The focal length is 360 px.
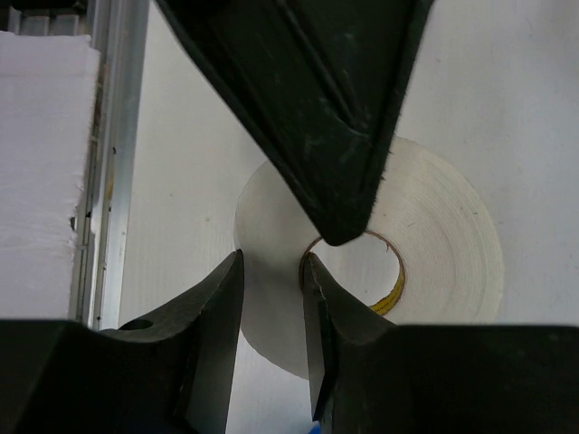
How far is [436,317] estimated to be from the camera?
0.447 feet

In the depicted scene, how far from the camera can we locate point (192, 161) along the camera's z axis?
292 mm

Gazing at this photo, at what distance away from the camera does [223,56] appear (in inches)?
3.20

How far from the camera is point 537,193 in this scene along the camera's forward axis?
0.837 feet

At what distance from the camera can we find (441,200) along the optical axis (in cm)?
12.4

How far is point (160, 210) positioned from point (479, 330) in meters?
0.288

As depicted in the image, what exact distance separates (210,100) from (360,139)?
0.782ft

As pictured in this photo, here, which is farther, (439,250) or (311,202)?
(439,250)

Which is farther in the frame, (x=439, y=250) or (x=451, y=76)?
(x=451, y=76)

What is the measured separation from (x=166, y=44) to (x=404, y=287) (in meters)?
0.288

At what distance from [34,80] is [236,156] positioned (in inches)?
8.04

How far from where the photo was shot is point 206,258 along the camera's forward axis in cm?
28.4

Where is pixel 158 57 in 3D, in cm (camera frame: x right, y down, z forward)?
(-11.3, -14.3, 30.4)

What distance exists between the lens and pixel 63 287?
0.295m

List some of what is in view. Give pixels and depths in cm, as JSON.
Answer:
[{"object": "metal rail", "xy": [113, 136], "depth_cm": 30.8}, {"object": "white tape roll", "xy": [434, 234], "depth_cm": 12.8}]

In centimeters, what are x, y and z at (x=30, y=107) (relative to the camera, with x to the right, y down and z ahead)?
(-23.3, -10.4, 31.5)

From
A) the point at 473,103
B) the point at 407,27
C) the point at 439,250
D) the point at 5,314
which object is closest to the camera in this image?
the point at 407,27

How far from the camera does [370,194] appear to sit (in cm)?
9.1
